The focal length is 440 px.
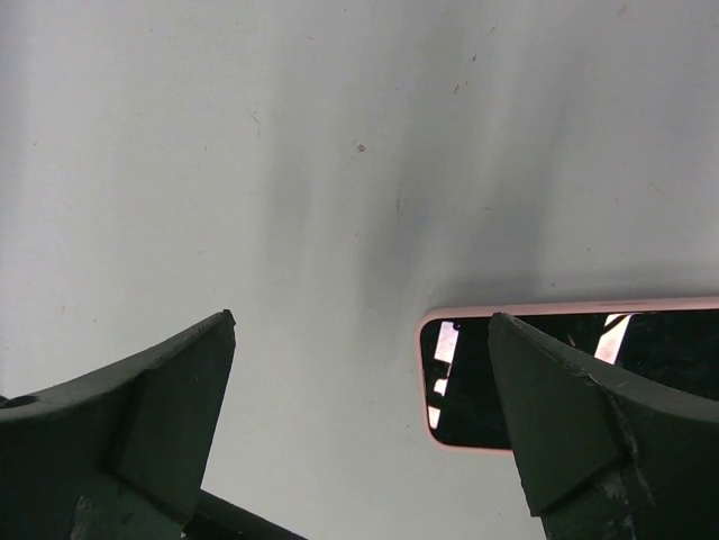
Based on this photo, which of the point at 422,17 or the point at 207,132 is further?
the point at 207,132

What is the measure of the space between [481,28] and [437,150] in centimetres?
6.1

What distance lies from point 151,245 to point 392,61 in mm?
198

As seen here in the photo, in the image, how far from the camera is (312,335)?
0.266 meters

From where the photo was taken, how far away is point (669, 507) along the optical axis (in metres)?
0.064

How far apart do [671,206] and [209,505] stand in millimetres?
340

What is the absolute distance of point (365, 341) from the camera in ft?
0.835

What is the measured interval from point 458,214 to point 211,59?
0.178 metres

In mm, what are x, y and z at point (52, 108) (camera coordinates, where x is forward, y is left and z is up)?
(314, 226, 119)

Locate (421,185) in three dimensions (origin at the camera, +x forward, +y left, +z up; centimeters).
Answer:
(23.3, -3.0, 4.7)

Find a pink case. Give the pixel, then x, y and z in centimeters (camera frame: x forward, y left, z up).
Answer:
[462,383], at (23.0, -5.1, -5.7)

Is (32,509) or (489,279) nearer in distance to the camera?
(32,509)

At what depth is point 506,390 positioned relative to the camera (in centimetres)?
13.2

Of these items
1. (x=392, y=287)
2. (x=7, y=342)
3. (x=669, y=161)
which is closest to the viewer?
(x=669, y=161)

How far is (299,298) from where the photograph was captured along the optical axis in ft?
0.871

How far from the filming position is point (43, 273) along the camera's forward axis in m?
0.340

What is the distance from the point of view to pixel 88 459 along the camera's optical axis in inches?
2.88

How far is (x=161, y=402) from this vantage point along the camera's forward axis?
0.098 m
